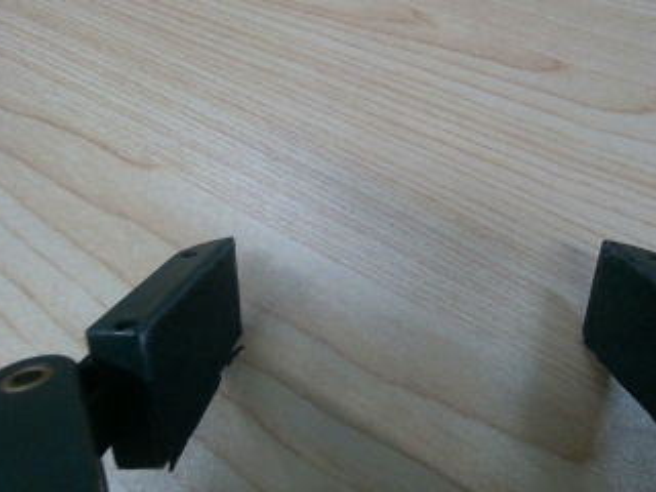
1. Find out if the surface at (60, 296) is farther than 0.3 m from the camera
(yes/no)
no
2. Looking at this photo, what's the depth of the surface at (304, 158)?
Somewhere near 12.5 cm.
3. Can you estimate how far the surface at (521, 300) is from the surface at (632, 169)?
Somewhere around 5.2 cm.
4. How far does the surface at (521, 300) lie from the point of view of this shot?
The surface at (521, 300) sits about 10.0 cm away.
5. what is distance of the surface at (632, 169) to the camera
11.4 cm, roughly.
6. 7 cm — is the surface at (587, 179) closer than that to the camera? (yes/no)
no
